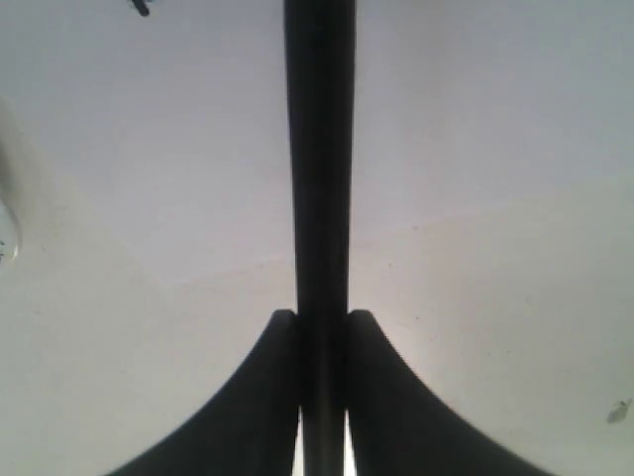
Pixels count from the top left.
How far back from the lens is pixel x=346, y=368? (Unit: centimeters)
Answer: 11.0 cm
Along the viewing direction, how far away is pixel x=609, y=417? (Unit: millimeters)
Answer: 222 mm
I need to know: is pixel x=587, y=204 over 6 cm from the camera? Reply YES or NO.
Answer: YES
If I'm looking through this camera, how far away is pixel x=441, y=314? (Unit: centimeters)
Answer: 18.5 cm
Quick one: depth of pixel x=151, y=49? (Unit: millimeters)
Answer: 127 mm
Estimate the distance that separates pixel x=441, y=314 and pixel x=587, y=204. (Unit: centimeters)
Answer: 6.5 cm
